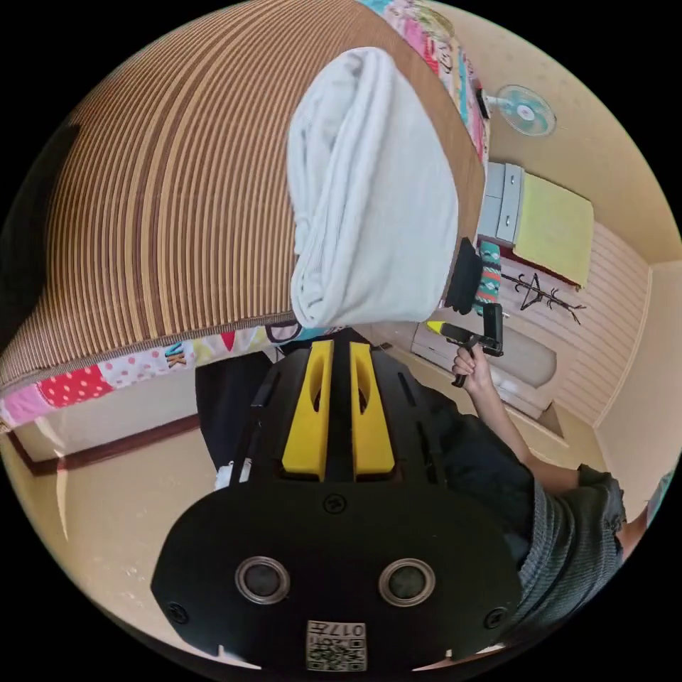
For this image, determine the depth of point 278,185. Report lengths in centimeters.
25.5 centimeters.
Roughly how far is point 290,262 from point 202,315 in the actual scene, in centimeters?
18.8 centimeters.
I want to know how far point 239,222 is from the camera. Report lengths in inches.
9.7 inches.
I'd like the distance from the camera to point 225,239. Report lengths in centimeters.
24.9 centimeters.
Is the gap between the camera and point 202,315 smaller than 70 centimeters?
Yes.
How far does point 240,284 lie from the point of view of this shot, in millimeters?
307 millimeters.
